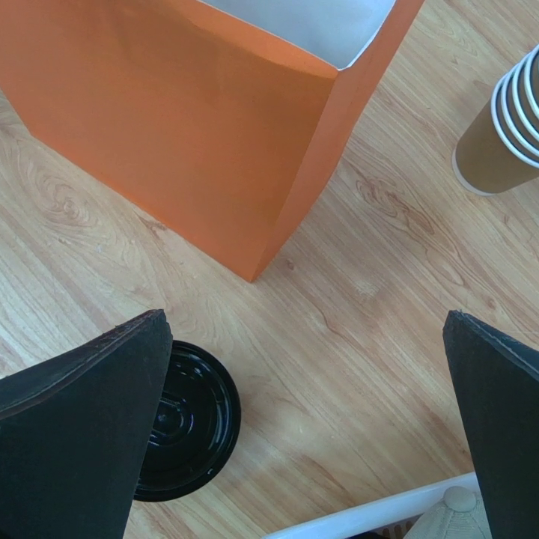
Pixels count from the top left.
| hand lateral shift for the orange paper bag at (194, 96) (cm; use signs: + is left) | 4 |
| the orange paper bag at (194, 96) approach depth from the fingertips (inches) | 3 |
